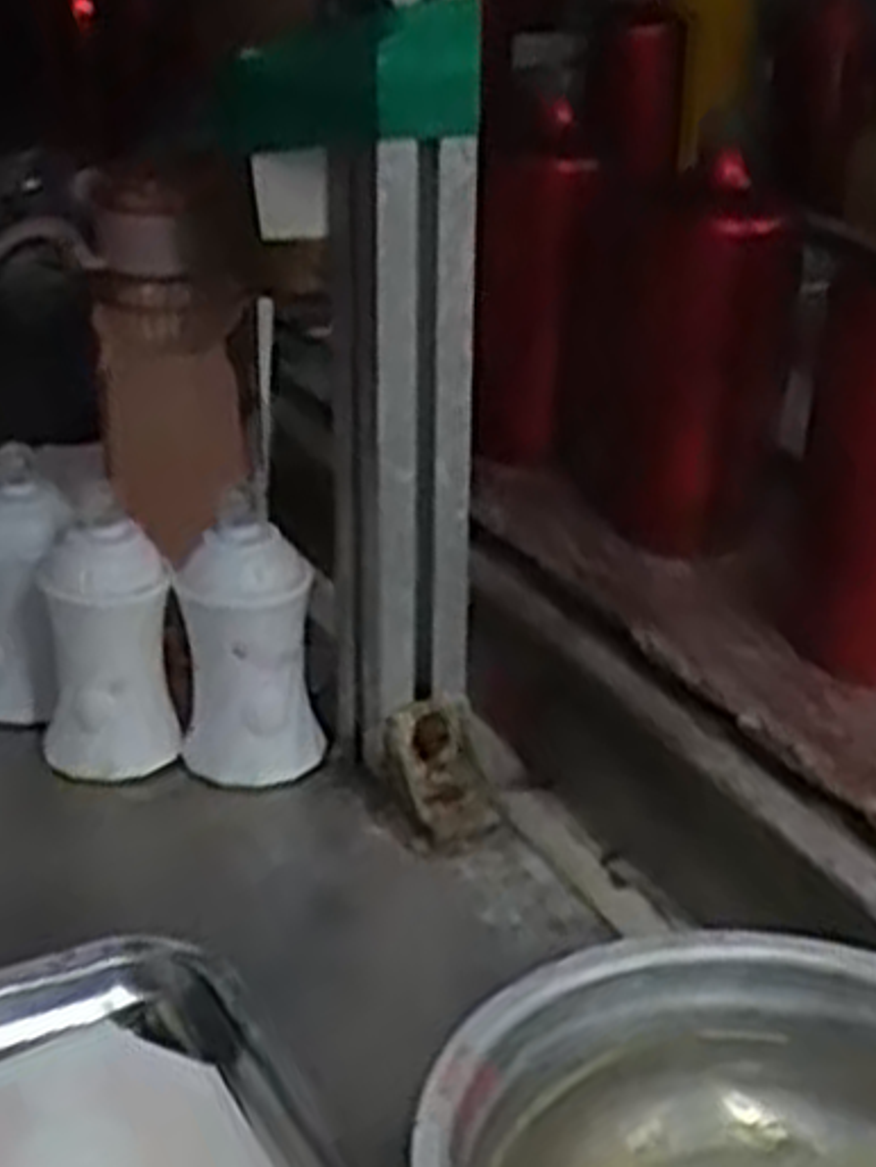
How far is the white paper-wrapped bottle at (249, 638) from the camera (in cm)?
70.0
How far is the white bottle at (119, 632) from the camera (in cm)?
71.1
